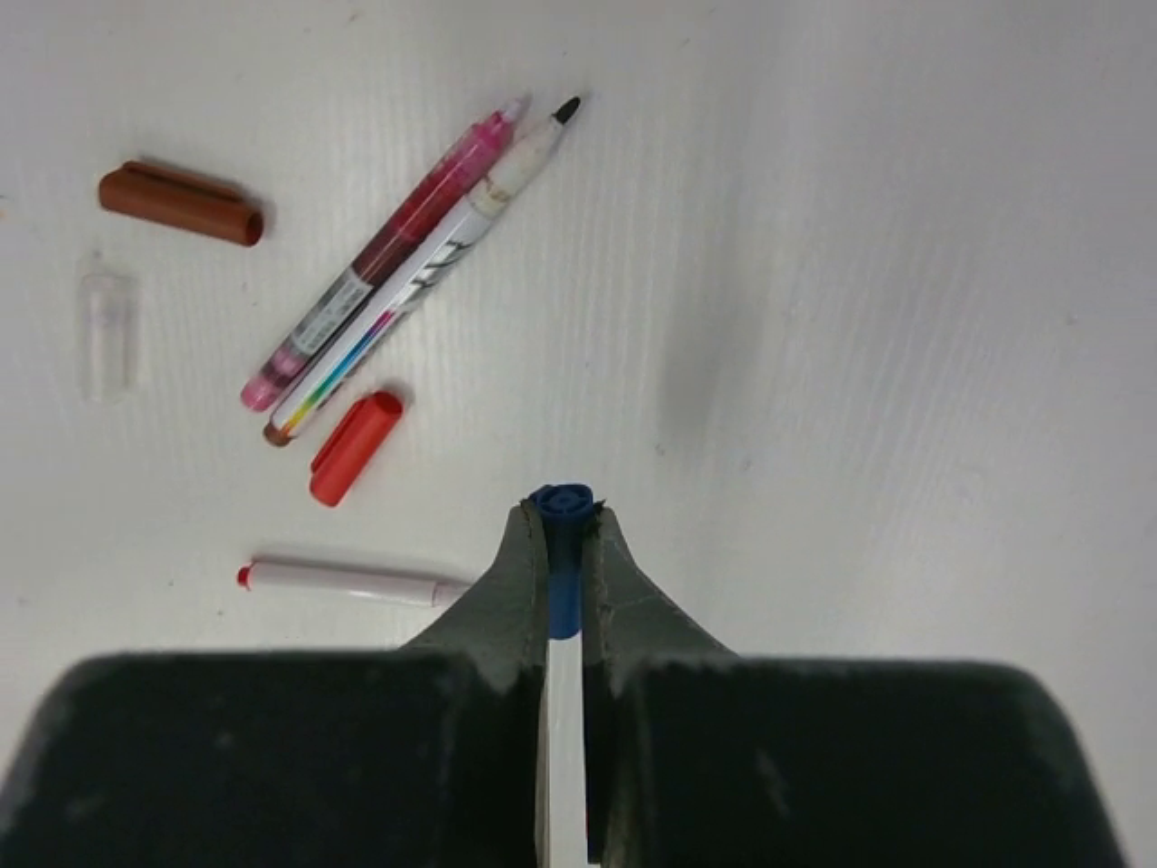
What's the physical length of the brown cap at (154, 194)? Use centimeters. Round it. 4 centimeters or so.
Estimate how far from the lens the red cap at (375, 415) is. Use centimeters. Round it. 21 centimeters from the camera.
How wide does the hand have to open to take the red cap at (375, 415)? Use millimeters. The red cap at (375, 415): about 14 millimeters.
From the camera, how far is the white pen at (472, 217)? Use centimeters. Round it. It's about 18 centimeters away.
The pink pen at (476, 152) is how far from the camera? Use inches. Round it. 7 inches from the camera.
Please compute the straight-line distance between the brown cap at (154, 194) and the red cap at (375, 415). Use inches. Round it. Roughly 3 inches in a straight line.
